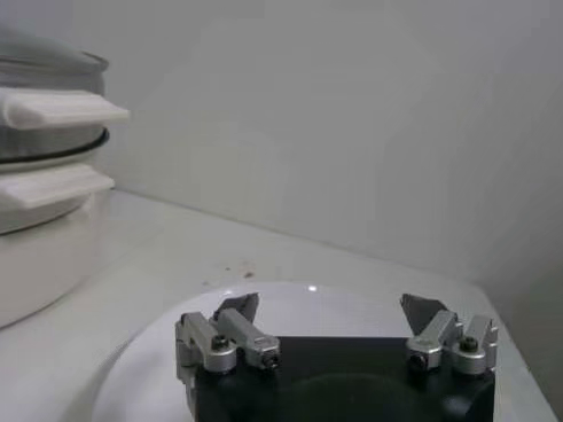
> Is it the case that the surface at (420,43) lies farther from the camera than the surface at (323,357)?
yes
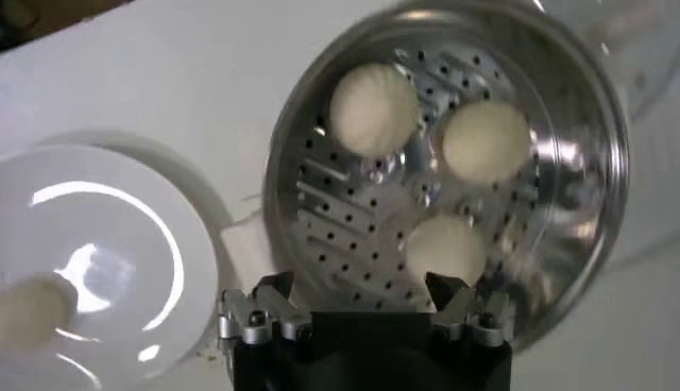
> Is it the case that the surface at (457,87) lies farther from the camera than the surface at (188,27)?
no
